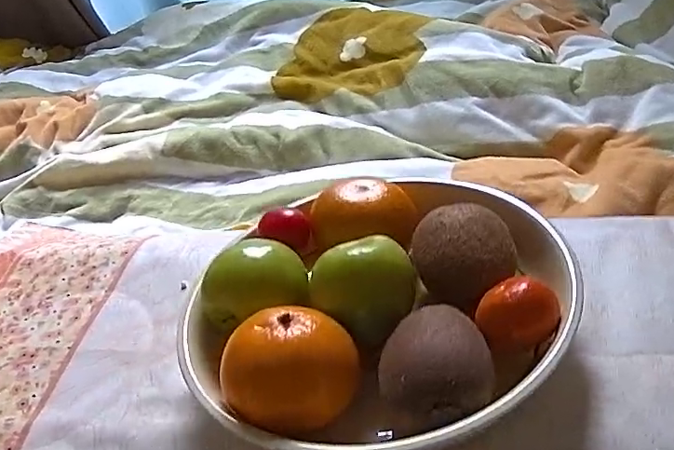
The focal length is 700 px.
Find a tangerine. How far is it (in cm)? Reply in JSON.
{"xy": [289, 365], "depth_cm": 28.8}
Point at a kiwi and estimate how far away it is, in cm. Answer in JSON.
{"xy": [435, 374], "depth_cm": 28.8}
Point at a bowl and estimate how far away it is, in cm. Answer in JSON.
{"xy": [544, 252], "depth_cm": 35.7}
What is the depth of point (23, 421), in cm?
36.0
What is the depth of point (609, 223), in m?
0.415
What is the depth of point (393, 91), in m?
0.918
